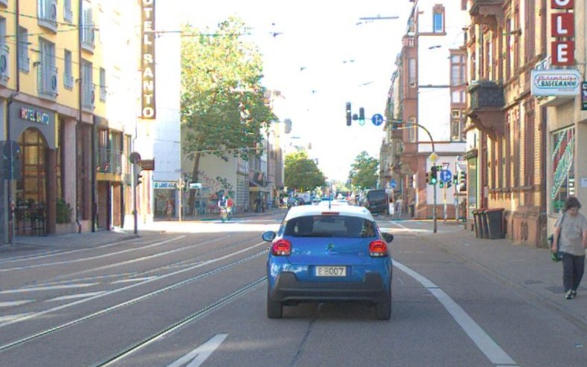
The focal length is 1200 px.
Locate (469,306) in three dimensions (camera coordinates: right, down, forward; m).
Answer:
(2.63, 1.75, 17.82)

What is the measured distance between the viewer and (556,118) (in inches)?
1318

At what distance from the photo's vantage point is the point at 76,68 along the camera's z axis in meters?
53.8

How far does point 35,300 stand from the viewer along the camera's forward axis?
61.6ft

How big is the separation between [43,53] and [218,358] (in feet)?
128

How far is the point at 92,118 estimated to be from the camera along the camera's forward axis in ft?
187

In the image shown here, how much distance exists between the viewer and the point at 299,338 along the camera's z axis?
1362 cm

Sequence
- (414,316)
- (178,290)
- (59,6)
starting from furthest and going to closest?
1. (59,6)
2. (178,290)
3. (414,316)

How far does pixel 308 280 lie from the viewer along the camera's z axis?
1538cm

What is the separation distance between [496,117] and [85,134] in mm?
21393

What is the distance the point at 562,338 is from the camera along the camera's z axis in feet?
45.8

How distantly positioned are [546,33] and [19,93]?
20191mm

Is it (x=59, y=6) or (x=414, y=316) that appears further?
(x=59, y=6)

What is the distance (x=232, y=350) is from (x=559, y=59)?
60.6ft

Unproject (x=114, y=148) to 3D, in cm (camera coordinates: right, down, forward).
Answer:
(-942, -178, 6460)

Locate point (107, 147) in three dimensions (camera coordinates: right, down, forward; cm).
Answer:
(-931, -171, 6127)

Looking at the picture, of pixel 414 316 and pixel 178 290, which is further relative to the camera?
pixel 178 290

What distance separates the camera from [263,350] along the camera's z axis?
1248cm

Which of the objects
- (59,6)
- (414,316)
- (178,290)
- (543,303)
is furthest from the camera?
(59,6)

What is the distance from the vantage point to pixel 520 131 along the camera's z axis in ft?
129

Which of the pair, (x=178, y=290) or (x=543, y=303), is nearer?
(x=543, y=303)

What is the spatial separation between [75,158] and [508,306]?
127 feet

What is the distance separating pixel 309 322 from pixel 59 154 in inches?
1758
